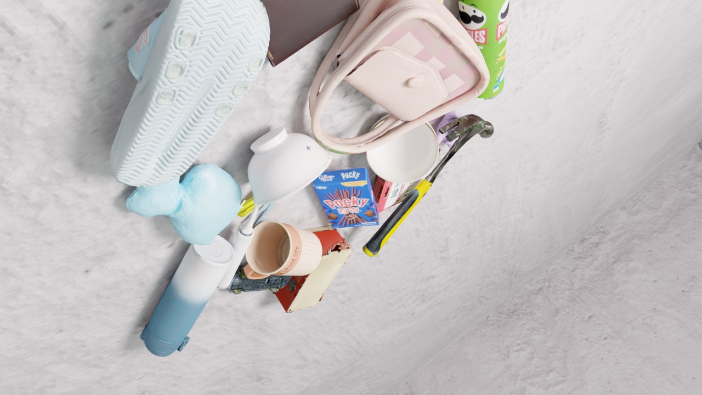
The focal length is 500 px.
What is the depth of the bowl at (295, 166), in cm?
64.3
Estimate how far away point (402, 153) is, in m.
0.764
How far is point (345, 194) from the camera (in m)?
0.821
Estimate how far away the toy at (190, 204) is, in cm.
62.1
